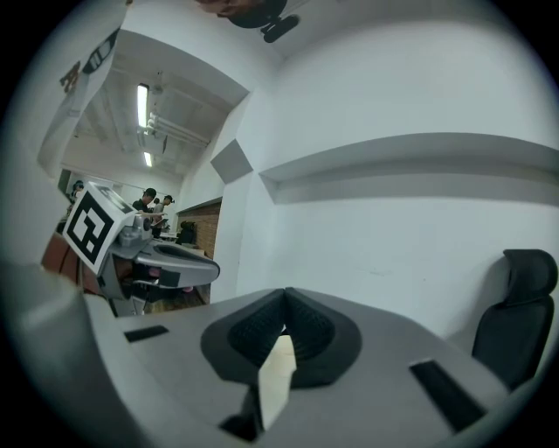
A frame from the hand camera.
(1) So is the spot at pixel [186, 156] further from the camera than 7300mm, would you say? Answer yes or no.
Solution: no
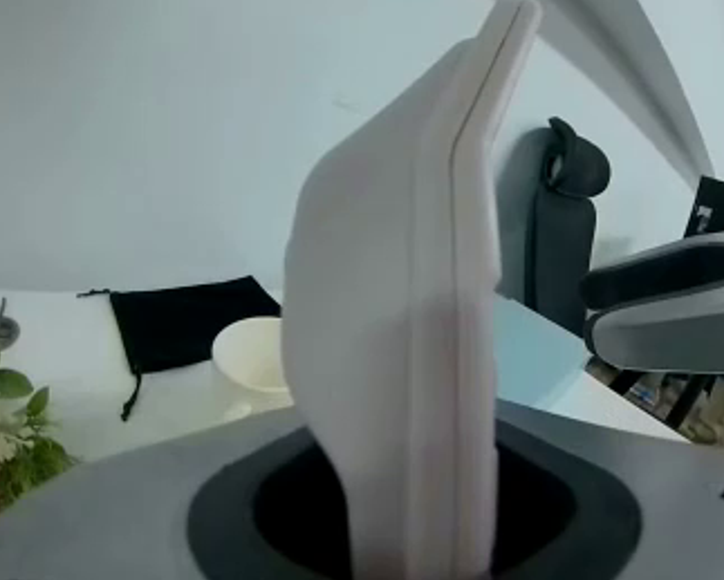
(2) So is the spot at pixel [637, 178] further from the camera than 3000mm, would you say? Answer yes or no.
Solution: no
